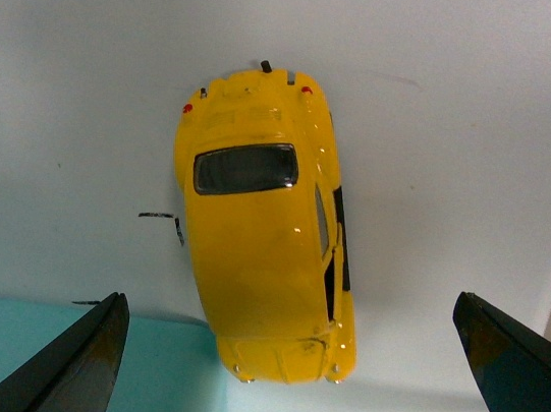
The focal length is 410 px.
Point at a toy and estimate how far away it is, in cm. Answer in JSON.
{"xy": [256, 163], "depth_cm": 9.1}
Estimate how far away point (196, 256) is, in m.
0.098
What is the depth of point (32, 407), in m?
0.064
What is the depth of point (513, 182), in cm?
11.4
